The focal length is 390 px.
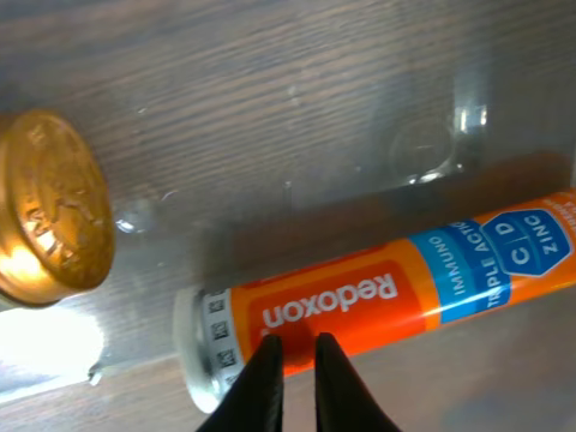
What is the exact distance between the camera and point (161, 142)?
0.350ft

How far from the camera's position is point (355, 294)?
0.319ft

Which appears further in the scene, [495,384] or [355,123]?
[495,384]

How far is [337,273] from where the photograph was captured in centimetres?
10.1

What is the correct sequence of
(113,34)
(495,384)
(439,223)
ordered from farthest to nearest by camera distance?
(495,384)
(439,223)
(113,34)

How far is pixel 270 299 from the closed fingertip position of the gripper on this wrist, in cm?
1.5

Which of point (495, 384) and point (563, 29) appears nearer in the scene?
point (563, 29)

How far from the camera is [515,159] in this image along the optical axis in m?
0.12

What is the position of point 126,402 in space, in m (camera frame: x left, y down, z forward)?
(0.060, 0.069, 0.146)

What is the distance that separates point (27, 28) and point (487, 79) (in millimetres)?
120

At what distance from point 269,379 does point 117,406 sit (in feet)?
0.34

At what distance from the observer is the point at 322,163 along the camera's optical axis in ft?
0.38

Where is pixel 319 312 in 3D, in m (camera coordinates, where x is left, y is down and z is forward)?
(-0.008, 0.024, 0.096)

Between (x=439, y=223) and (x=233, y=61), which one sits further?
(x=439, y=223)

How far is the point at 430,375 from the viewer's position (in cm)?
16.3

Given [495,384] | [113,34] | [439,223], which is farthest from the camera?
[495,384]

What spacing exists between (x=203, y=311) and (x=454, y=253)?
0.07 metres

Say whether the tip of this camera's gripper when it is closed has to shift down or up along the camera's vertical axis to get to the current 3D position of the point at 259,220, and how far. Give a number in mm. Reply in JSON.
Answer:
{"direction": "up", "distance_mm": 33}

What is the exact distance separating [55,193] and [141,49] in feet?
0.14

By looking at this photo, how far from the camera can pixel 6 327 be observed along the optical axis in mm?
125

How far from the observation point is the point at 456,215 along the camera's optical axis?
0.424ft

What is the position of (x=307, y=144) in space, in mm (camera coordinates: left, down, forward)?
(-6, -20, 112)

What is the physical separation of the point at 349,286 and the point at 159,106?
2.67 inches

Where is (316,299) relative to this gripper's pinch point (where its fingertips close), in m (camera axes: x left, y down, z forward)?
(-0.004, -0.013, 0.002)

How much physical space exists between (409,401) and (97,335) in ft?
0.42

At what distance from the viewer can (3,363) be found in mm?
131

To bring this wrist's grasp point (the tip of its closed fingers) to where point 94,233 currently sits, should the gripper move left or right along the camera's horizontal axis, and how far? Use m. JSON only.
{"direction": "left", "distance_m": 0.043}
